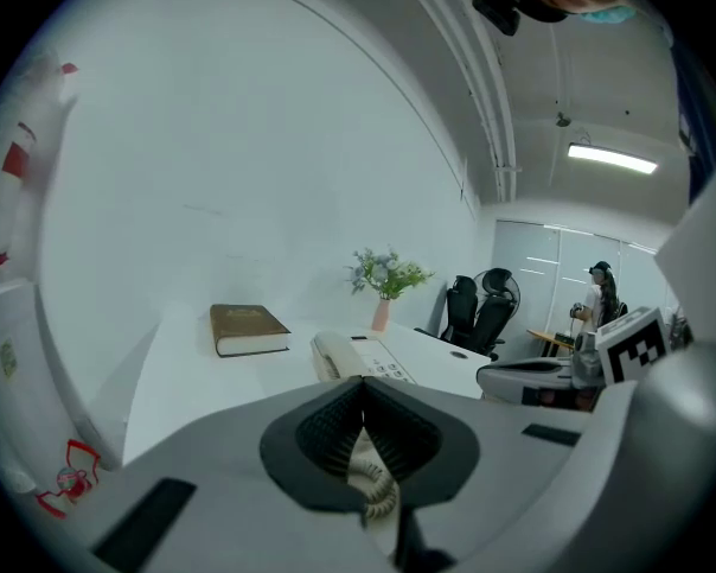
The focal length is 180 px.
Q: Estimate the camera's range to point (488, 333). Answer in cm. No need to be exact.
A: It's roughly 105 centimetres from the lens.
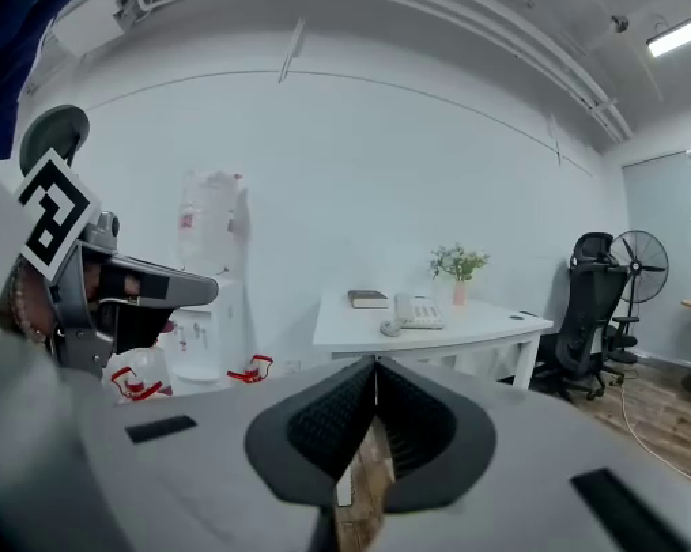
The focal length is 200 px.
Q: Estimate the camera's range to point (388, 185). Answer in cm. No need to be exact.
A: It's roughly 108 centimetres from the lens.
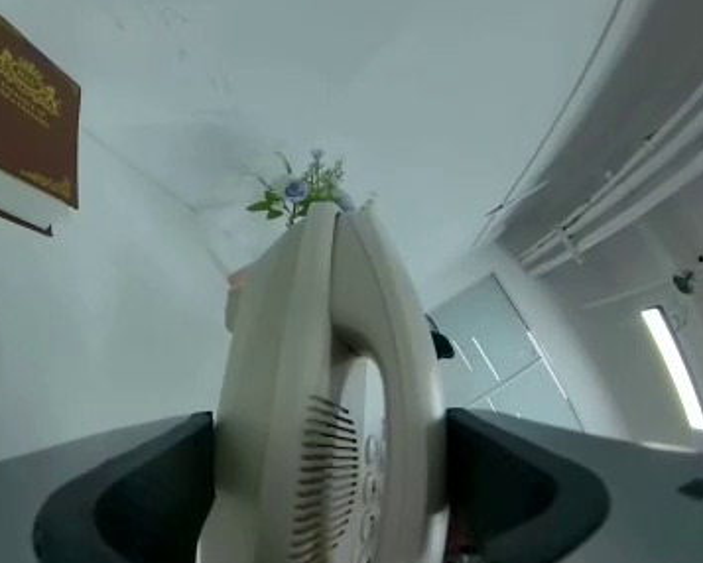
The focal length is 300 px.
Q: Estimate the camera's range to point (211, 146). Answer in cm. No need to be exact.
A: It's roughly 46 centimetres from the lens.
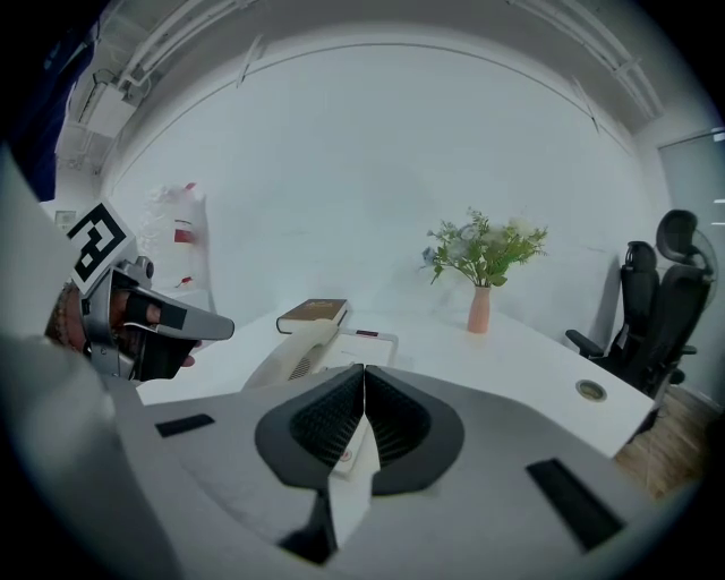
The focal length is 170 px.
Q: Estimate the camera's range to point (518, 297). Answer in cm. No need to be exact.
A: It's roughly 56 centimetres from the lens.
